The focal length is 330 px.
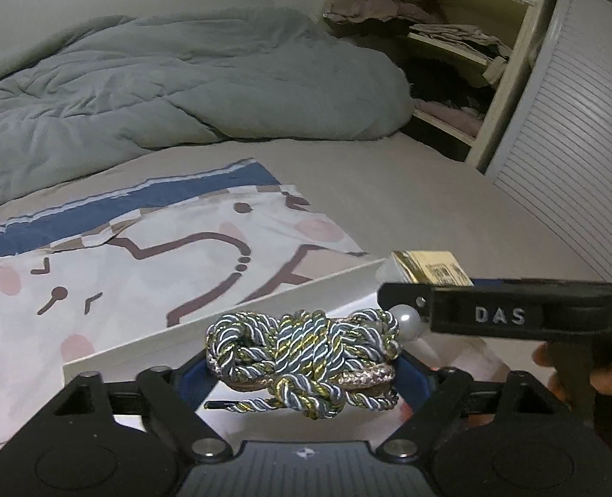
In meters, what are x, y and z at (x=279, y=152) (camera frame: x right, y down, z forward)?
(-0.053, -0.190, 0.623)

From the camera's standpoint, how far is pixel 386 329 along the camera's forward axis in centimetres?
13.0

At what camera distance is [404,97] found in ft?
2.957

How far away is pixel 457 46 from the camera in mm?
799

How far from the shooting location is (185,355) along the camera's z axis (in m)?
0.219

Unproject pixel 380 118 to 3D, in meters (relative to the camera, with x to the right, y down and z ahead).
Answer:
(0.210, -0.373, 0.854)

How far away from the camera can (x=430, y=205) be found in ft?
2.029

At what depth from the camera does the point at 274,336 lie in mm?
125

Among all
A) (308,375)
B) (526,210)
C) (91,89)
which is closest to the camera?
(308,375)

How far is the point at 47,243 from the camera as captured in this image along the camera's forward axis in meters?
0.280

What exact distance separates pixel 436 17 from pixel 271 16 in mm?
727

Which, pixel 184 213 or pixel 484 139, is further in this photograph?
pixel 484 139

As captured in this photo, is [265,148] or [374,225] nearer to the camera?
[374,225]

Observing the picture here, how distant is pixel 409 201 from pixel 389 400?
527mm

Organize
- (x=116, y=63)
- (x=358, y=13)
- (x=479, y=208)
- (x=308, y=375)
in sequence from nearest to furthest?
(x=308, y=375) → (x=116, y=63) → (x=479, y=208) → (x=358, y=13)

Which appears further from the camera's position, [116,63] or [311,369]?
[116,63]

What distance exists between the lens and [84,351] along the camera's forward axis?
0.207 m

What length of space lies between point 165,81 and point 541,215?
1009 millimetres

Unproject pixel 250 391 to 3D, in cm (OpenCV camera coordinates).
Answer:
(-2.2, 5.6, 11.8)

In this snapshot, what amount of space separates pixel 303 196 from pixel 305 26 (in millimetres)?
797

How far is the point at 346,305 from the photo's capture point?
1.042ft

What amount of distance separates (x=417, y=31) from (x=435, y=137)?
403 mm

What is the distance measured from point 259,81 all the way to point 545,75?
2.644ft
